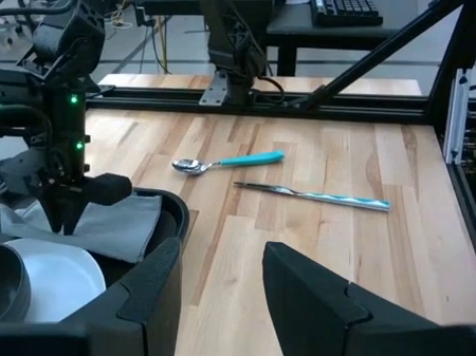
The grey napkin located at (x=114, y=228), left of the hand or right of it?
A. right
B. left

B

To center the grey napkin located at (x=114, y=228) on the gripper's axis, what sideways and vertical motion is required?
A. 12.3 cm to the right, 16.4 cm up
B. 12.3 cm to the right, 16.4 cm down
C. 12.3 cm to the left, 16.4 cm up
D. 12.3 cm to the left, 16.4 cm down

D

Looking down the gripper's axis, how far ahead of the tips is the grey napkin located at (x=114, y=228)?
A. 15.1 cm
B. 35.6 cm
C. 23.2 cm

B

